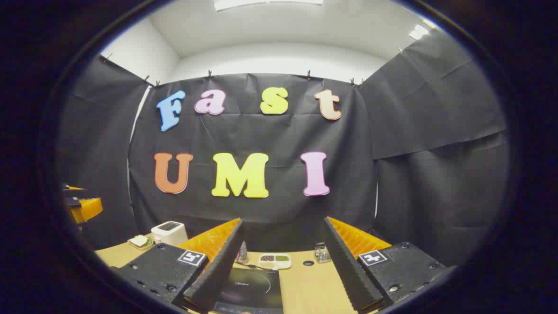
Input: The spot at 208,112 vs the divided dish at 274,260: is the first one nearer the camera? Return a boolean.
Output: false
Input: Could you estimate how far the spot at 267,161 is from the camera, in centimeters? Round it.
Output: 97 cm, roughly.
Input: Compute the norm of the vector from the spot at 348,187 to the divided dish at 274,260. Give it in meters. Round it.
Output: Close to 0.68 m.
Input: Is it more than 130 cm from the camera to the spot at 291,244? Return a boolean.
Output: false
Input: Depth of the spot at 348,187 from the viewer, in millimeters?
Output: Roughly 917 mm from the viewpoint.
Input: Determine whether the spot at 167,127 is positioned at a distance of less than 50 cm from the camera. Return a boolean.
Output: false
